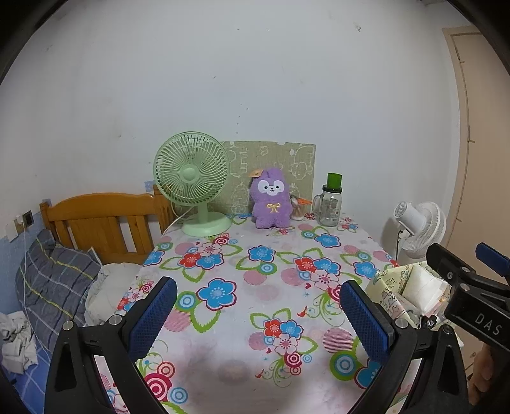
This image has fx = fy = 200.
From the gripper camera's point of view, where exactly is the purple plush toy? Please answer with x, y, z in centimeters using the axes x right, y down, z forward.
(3.7, -10.8, 65.3)
